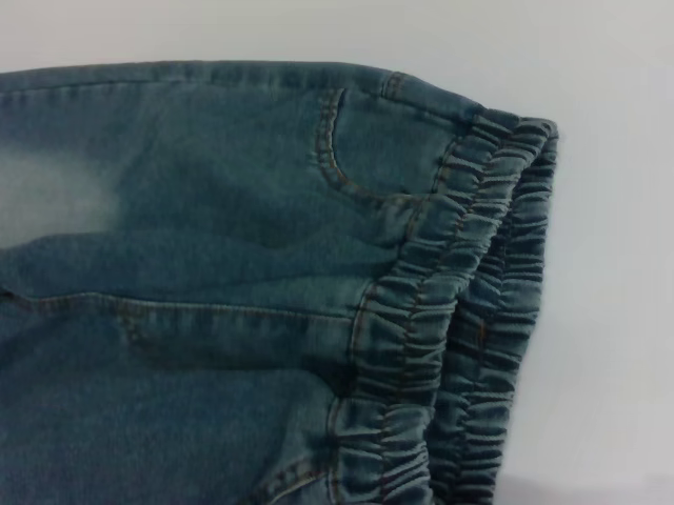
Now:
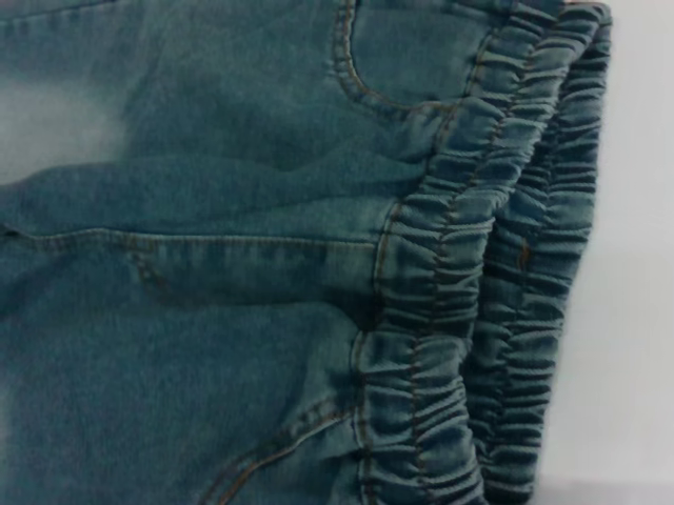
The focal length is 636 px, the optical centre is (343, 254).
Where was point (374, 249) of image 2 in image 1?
[350, 324]
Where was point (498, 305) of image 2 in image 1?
[458, 377]
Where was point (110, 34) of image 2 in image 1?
[109, 112]
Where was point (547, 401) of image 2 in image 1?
[498, 464]
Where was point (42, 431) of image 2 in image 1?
[26, 485]
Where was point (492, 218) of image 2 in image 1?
[455, 300]
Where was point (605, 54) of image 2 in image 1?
[551, 162]
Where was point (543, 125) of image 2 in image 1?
[499, 222]
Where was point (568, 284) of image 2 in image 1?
[518, 360]
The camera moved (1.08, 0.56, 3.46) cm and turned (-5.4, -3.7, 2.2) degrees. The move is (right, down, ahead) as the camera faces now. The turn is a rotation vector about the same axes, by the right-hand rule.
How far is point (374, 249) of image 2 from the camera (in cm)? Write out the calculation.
Same point in image 1: (350, 324)
Lens distortion: small
Corrected for the turn = (350, 324) rotated by (5.4, 3.7, -2.2) degrees = (393, 263)
Shift in x = 393 - 374 = 19 px
Pixels from centre = 393 - 343 = 50 px
Depth = (focal length * move right - pixels from centre * move ahead) / shift = (636 * 1.08 - 50 * 3.46) / 19 = (686.88 - 173) / 19 = 513.88 / 19 = 27.0 cm
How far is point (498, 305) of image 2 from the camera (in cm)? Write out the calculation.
Same point in image 1: (458, 377)
Lens distortion: small
Corrected for the turn = (458, 377) rotated by (5.4, 3.7, -2.2) degrees = (503, 312)
Shift in y = 312 - 305 = 7 px, too small to triangulate
Depth ~ 25.3 cm
